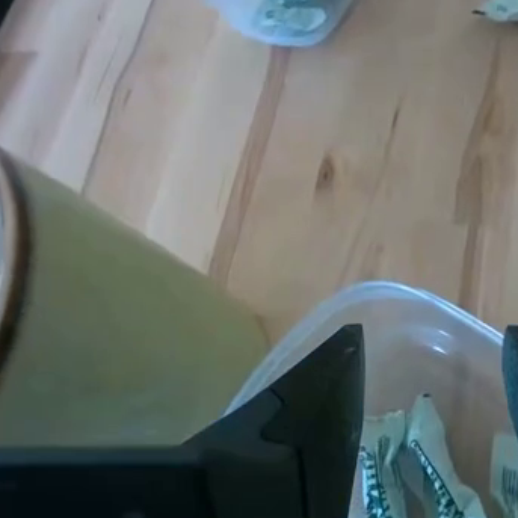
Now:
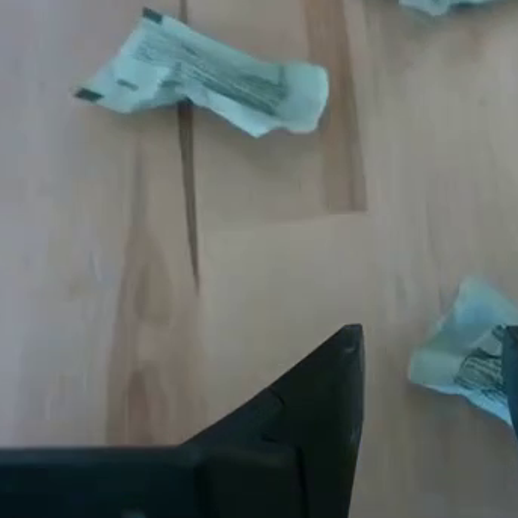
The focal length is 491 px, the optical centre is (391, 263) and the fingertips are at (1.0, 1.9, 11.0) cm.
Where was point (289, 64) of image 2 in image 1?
out of view
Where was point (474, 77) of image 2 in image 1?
out of view
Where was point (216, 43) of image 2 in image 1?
out of view
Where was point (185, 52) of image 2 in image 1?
out of view
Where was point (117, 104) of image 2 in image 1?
[496, 16]
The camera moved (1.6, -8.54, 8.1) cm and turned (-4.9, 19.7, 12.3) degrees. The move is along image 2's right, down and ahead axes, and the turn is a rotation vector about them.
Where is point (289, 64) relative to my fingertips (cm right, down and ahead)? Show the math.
Same point in image 1: out of view, so can't triangulate
Depth ≈ 12.3 cm
Right of the camera = (x − centre x) × depth / focal length = (289 − 391) × 12.3 / 491 = -2.6 cm
Down from the camera = (y − centre y) × depth / focal length = (64 − 263) × 12.3 / 491 = -5.0 cm
Offset = (right, down, depth) − fingertips = (-2.6, -5.0, 12.3) − (1.0, 1.9, 11.0) = (-3.6, -6.9, 1.3) cm
Between the fingers? no
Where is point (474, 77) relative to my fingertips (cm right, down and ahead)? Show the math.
Same point in image 1: out of view, so can't triangulate
Depth ≈ 13.1 cm
Right of the camera = (x − centre x) × depth / focal length = (474 − 391) × 13.1 / 491 = 2.2 cm
Down from the camera = (y − centre y) × depth / focal length = (77 − 263) × 13.1 / 491 = -5.0 cm
Offset = (right, down, depth) − fingertips = (2.2, -5.0, 13.1) − (1.0, 1.9, 11.0) = (1.2, -6.9, 2.1) cm
Between the fingers? no
